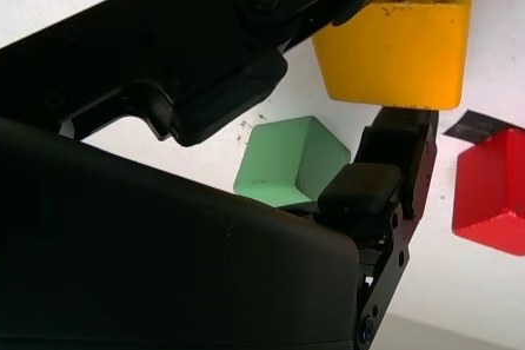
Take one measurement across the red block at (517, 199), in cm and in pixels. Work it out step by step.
True size ≈ 7.0 cm
Endpoints: (517, 130), (517, 255)
Size in the image = 255 - 130 = 125 px
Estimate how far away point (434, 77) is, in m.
0.138
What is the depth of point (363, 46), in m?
0.134
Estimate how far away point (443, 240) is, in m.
0.416
